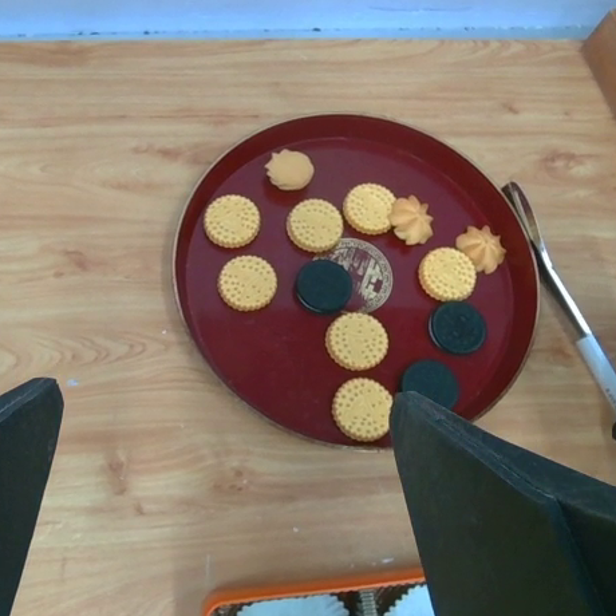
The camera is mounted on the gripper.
<question>Dragging the mouse pointer from the black cookie at pixel (458, 328) to the golden cookie at pixel (233, 220) in this image, which way would it move, right or left?</question>
<answer>left</answer>
<question>To tow the golden cookie at pixel (233, 220) over to the black cookie at pixel (458, 328), which way should the robot drag it, left or right?</question>
<answer>right</answer>
<question>If the robot collected items in top-down order as shown in the photo, which of the golden cookie at pixel (233, 220) or the black cookie at pixel (458, 328) would be collected later?</question>
<answer>the black cookie</answer>
